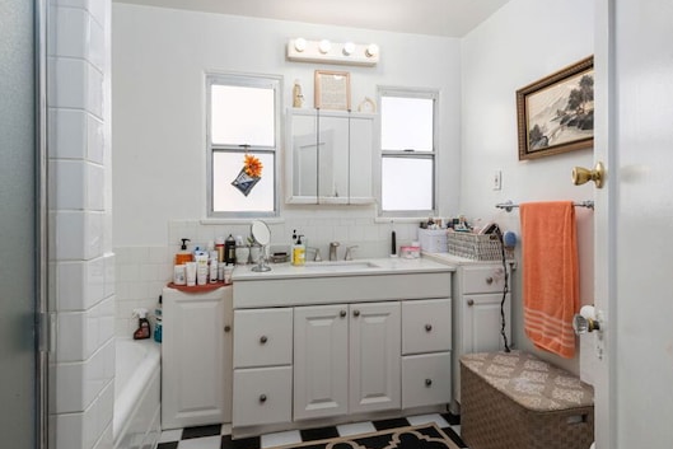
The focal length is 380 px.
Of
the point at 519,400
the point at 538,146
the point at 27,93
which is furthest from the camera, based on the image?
the point at 538,146

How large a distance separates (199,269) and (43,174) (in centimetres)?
139

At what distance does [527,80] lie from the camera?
2147 millimetres

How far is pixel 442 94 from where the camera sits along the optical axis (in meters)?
2.83

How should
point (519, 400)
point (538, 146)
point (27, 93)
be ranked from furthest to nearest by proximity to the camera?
point (538, 146) → point (519, 400) → point (27, 93)

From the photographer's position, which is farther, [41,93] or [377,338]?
[377,338]

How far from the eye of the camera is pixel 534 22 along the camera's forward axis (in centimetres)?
209

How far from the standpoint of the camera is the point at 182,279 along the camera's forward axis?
7.14 feet

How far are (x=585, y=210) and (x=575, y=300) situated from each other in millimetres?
426

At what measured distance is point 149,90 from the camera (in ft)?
7.94

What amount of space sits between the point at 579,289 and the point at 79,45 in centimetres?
207

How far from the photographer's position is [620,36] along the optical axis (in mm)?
744

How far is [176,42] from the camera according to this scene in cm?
246

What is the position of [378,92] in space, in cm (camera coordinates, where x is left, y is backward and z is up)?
(-31, -274, 96)

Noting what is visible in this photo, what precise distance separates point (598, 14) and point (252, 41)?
7.23 feet

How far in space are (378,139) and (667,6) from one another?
83.6 inches

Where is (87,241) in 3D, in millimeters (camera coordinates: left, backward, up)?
(563, -870, -37)

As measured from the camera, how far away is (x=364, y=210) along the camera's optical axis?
107 inches

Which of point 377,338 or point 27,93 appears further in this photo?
point 377,338

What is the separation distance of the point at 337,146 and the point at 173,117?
108cm

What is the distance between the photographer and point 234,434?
6.76 feet

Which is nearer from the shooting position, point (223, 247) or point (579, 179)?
point (579, 179)

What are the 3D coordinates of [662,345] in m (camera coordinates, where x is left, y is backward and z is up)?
(-0.55, -0.63, -0.20)
